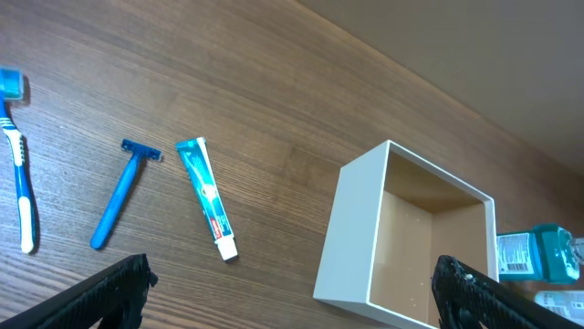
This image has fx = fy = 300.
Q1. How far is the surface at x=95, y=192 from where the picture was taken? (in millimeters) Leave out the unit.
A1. 295

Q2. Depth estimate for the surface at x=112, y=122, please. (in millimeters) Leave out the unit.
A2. 326

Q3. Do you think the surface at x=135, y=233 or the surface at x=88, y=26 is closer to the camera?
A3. surface at x=135, y=233

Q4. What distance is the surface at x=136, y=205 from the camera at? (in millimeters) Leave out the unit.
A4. 307

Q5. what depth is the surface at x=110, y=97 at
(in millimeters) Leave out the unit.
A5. 334

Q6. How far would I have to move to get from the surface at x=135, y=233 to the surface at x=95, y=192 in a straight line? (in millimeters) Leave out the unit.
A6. 57

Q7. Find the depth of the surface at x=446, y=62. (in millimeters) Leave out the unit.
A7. 564

